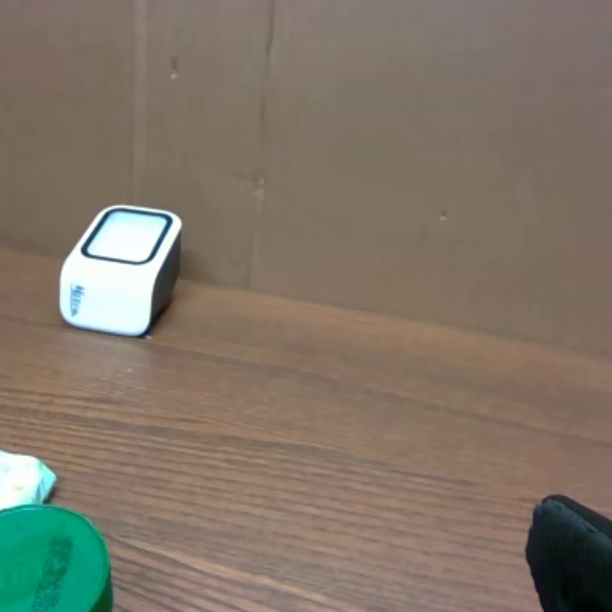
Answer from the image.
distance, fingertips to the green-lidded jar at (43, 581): 14 centimeters
